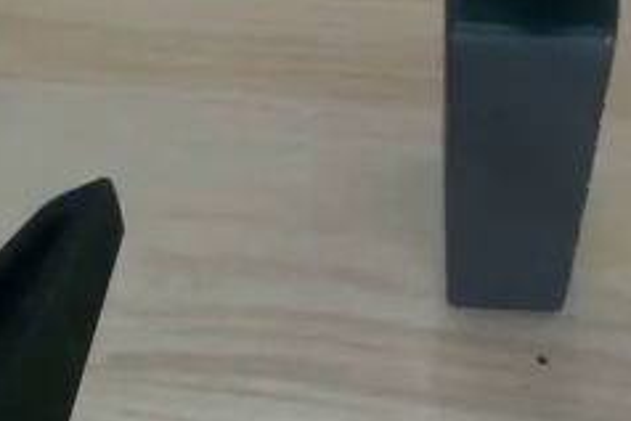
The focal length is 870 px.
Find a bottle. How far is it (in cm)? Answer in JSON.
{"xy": [534, 56], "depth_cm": 15.5}
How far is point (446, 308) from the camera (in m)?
0.247
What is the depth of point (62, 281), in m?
0.097
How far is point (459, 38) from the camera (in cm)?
15.3
